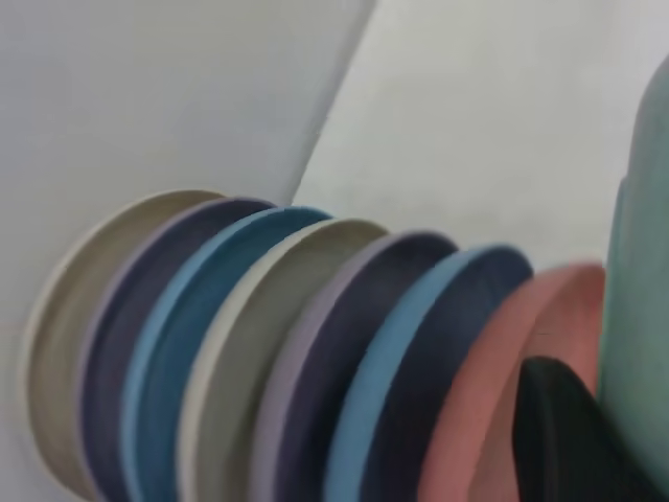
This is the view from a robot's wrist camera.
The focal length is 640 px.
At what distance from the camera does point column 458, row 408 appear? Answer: That's 20.2cm.
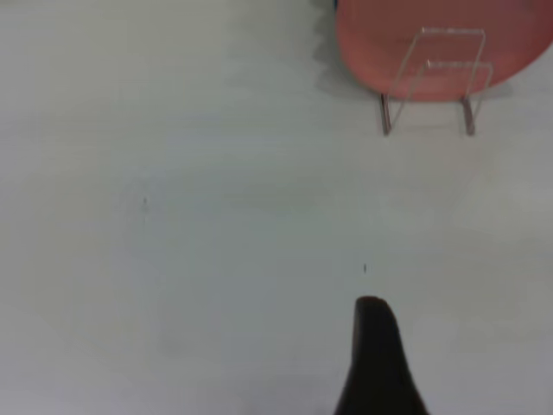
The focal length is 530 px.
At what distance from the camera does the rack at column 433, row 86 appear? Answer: That's 53.0cm.
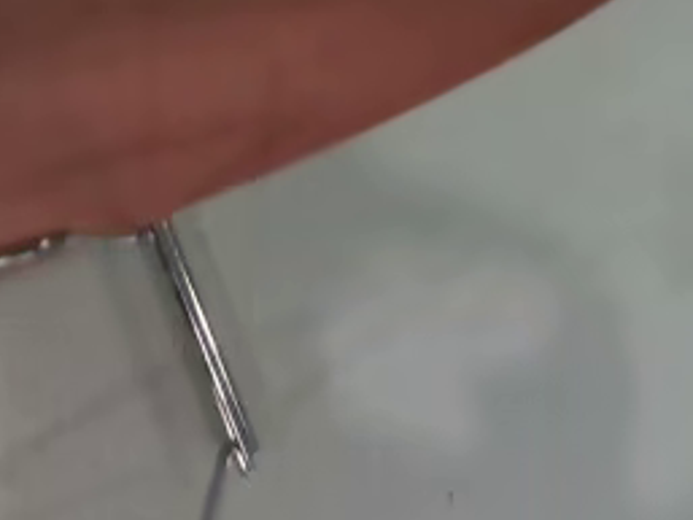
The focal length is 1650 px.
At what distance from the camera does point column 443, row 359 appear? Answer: That's 27.9cm.
